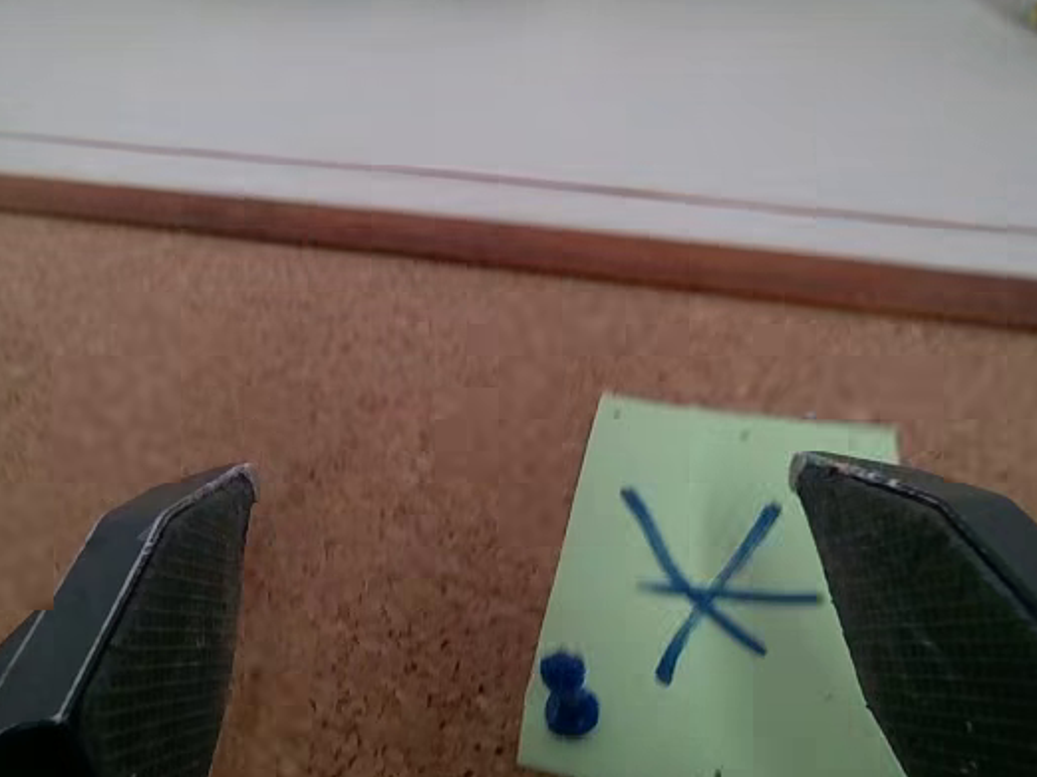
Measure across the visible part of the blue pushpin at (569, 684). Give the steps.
True size ≈ 1.3 cm
Opposite edges: (566, 649), (574, 738)
Size in the image = sqrt((574 - 566)^2 + (738 - 649)^2) = 89 px
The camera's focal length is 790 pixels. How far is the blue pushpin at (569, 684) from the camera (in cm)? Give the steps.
Distance = focal length * true size / size in the image = 790 * 1.3 / 89 = 11.5 cm
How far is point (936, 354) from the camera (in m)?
0.160
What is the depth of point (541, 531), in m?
0.137
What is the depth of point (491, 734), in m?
0.112
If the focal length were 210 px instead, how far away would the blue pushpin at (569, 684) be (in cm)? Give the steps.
Distance = focal length * true size / size in the image = 210 * 1.3 / 89 = 3.1 cm
